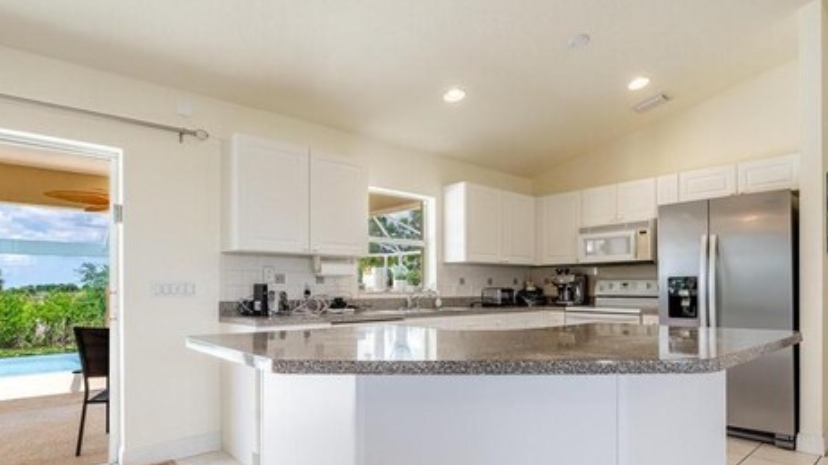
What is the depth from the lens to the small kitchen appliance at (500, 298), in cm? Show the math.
Edges: (480, 297), (515, 297)
Real size across the view ≈ 37.0 cm
Size in the image = 515 − 480 = 35 px
Focal length ≈ 490 px
Distance = focal length × real size ÷ size in the image = 490 × 37.0 ÷ 35 = 518.0 cm
